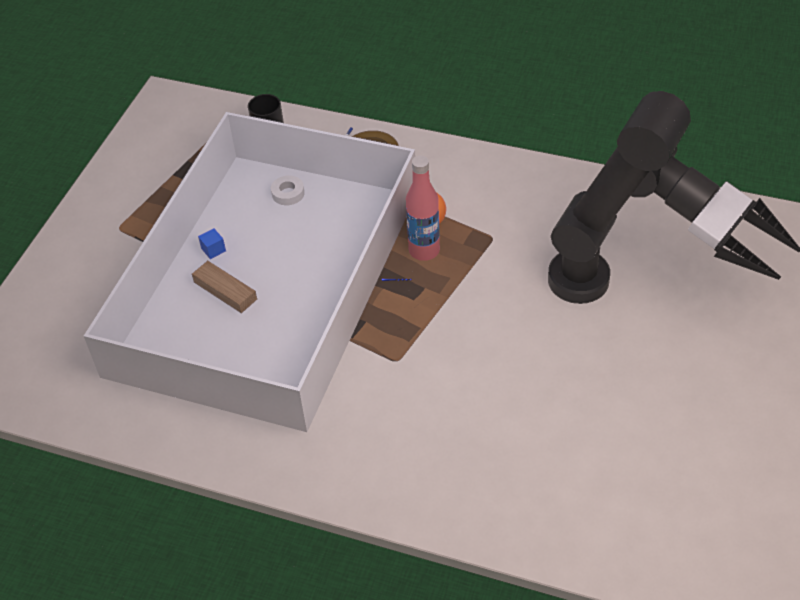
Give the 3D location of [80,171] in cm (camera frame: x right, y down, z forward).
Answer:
(-101.1, -40.7, 385.7)

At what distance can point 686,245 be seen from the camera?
2.32 m

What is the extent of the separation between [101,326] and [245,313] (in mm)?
269

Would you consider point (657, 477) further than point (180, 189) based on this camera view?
No

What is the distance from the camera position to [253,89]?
4.08 m

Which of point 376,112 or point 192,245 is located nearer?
point 192,245

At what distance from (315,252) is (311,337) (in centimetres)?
20.9

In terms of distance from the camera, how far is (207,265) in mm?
2304

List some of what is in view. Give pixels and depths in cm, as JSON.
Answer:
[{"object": "cube", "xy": [212, 243], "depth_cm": 232.8}, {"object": "bottle", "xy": [422, 213], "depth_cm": 222.9}]

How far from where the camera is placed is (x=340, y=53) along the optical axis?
417.9 centimetres

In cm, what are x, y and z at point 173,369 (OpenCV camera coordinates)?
(-38.5, 11.8, 207.4)

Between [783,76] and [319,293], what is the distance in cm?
233.2

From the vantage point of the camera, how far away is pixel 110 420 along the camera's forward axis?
2.12 meters

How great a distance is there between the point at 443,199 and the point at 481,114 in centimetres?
164.7

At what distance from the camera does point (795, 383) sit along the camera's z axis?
2106 millimetres

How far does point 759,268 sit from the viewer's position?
196.1cm

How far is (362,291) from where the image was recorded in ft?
7.29

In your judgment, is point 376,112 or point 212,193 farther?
point 376,112
